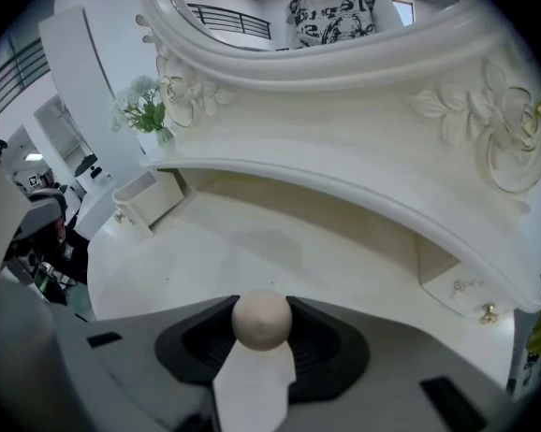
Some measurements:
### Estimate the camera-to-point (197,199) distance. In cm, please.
25.3

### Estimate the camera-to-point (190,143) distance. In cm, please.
22.0

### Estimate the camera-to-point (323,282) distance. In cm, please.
13.4

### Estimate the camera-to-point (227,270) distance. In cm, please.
15.4

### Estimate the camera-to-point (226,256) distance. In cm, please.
16.7

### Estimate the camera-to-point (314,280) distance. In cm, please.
13.8

